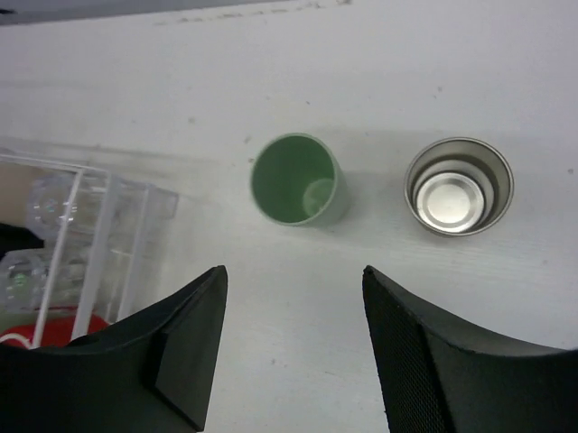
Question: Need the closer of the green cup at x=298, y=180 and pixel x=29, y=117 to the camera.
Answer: The green cup at x=298, y=180, by the look of it.

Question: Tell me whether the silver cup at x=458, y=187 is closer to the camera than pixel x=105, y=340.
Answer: no

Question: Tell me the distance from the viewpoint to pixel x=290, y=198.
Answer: I'd say 0.369 m.

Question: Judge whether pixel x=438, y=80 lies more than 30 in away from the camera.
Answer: no

